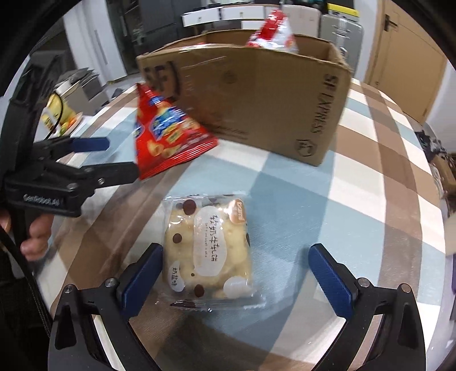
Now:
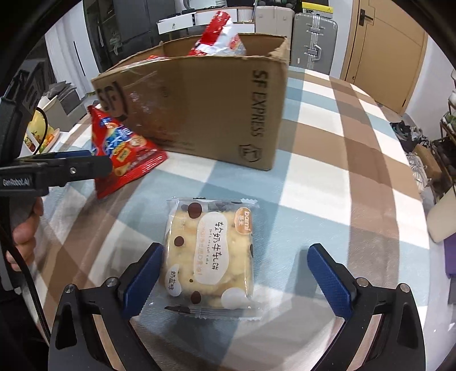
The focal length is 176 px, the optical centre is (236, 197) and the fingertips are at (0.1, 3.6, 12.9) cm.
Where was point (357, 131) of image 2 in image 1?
[388, 138]
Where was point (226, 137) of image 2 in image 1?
[286, 130]
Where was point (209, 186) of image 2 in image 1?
[263, 175]
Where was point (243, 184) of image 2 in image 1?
[296, 177]
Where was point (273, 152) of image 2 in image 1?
[326, 149]
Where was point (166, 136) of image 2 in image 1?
[219, 123]
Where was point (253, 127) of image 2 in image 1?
[314, 124]
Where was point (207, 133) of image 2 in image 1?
[267, 124]
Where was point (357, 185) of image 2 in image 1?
[390, 188]
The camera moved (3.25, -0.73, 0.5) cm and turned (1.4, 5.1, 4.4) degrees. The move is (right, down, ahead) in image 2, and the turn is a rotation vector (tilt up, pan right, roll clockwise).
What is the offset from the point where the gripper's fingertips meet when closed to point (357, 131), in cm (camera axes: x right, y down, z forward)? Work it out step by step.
In image 1: (388, 138)
Lens distortion: too large to triangulate
Estimated depth ≈ 19.6 cm
Right of the camera ≈ 17.5 cm
Down from the camera ≈ -9.6 cm
Offset = (right, down, depth) - fingertips = (17.5, -9.6, 19.6) - (0.1, 3.6, 12.9) = (17.4, -13.2, 6.7) cm
Between the fingers? no
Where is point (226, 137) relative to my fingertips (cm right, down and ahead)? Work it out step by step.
In image 1: (286, 130)
Lens distortion: too large to triangulate
Estimated depth ≈ 13.3 cm
Right of the camera ≈ -0.8 cm
Down from the camera ≈ -4.7 cm
Offset = (right, down, depth) - fingertips = (-0.8, -4.7, 13.3) - (0.1, 3.6, 12.9) = (-0.9, -8.3, 0.4) cm
Between the fingers? no
